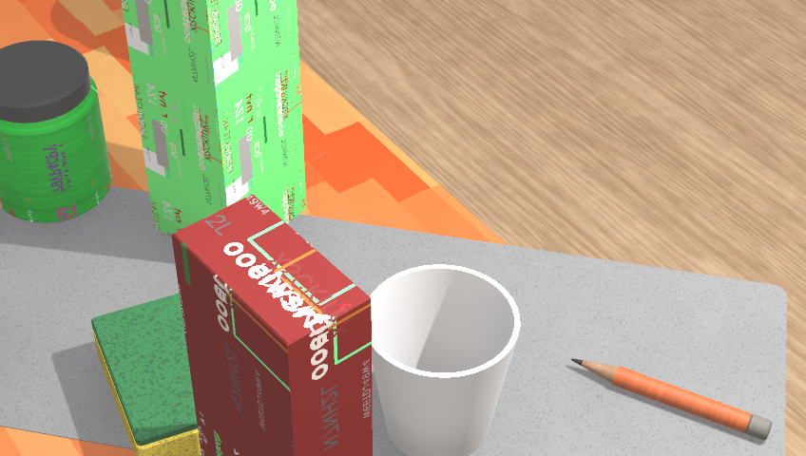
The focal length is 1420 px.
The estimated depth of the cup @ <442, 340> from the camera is 78.1 centimeters.
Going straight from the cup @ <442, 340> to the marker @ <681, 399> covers 13.6 centimeters.
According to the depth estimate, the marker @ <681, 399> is 78.4 centimeters from the camera.
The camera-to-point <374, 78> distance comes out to 228.7 centimeters.
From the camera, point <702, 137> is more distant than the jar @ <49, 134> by 133.2 centimeters.
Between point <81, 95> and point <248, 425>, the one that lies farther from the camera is point <81, 95>.
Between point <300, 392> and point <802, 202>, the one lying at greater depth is point <802, 202>.
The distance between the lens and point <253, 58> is 79.6 centimeters.
